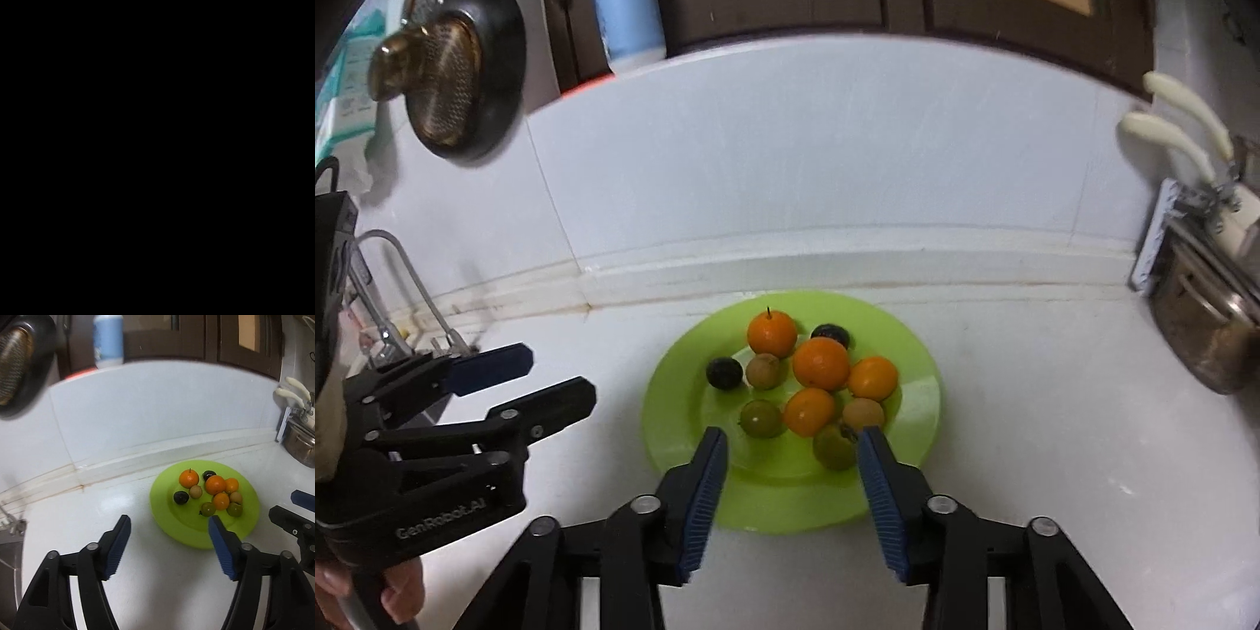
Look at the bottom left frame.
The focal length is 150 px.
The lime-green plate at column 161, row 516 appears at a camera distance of 24 cm.
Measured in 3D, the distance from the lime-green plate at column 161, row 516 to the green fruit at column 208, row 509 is 8 cm.
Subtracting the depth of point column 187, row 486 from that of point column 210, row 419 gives 6 cm.
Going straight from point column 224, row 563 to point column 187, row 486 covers 22 cm.
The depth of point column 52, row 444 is 26 cm.
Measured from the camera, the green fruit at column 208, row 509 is 24 cm away.
